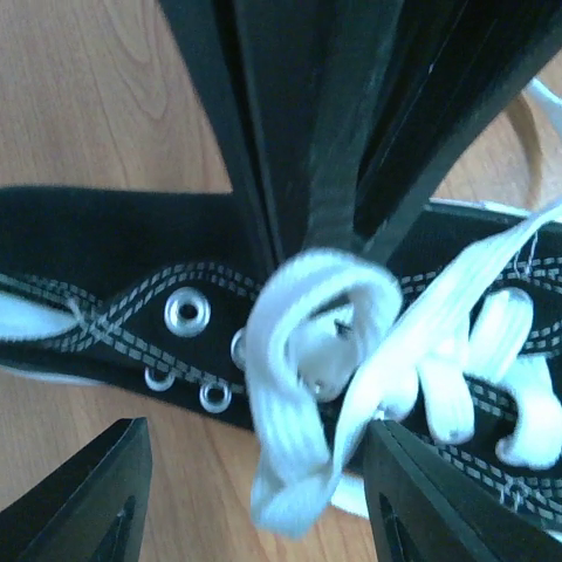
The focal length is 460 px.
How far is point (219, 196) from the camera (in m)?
0.144
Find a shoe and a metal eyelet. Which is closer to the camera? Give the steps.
Shoe: at (45, 258), depth ≈ 13.5 cm
Metal eyelet: at (187, 307), depth ≈ 10.7 cm
Comparison: 10.7 < 13.5
Answer: metal eyelet
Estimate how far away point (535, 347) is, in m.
0.110
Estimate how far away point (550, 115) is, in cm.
16.1
